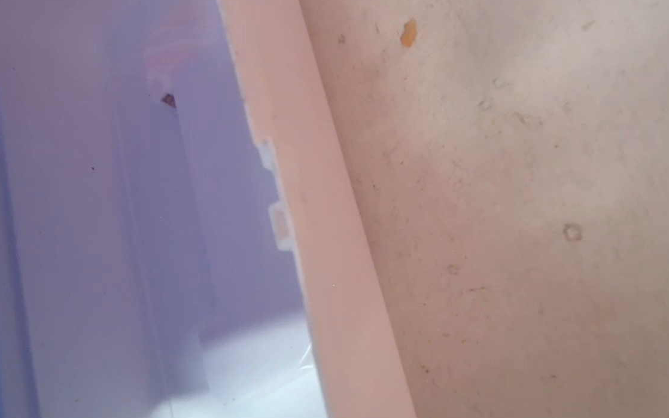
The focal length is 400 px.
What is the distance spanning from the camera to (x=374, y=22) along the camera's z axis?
0.140 metres

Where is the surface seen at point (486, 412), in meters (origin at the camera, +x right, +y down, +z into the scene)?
(0.044, 0.056, 0.109)

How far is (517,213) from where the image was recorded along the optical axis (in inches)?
4.27

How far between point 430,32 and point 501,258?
0.227ft

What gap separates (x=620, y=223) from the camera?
0.309 feet

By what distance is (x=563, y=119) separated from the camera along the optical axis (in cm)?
10.4

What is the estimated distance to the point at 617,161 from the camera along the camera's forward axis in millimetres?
96

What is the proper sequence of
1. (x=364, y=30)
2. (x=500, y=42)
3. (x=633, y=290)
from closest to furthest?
(x=633, y=290)
(x=500, y=42)
(x=364, y=30)

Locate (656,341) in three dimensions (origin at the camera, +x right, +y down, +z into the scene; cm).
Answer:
(7.7, 3.0, 8.8)

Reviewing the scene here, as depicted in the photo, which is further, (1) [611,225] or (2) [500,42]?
(2) [500,42]

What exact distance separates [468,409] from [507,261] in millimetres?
43

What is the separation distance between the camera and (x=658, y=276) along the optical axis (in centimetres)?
8.9

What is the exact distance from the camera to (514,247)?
108 millimetres

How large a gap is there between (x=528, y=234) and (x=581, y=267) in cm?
1.5

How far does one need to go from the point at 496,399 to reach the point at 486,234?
0.147 feet

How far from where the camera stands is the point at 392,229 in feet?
0.429
